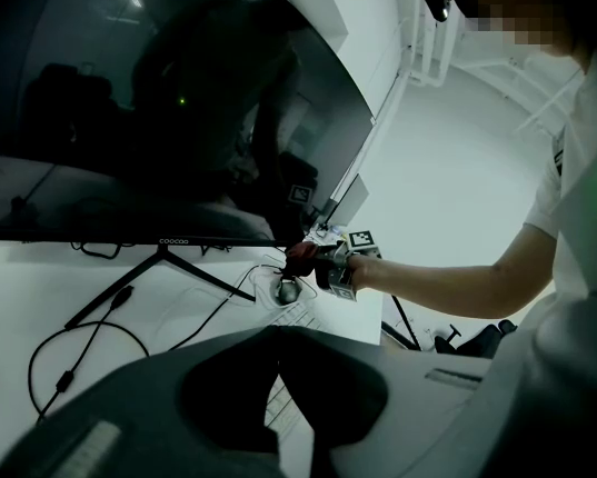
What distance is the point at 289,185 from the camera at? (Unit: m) ~0.295 metres
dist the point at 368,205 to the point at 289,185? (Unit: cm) ~174.2 centimetres
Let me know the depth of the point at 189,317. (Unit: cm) ~22.5 centimetres
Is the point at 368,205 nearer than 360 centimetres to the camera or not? Yes
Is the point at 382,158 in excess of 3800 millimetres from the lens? No
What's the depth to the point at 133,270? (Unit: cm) ~20.5 centimetres
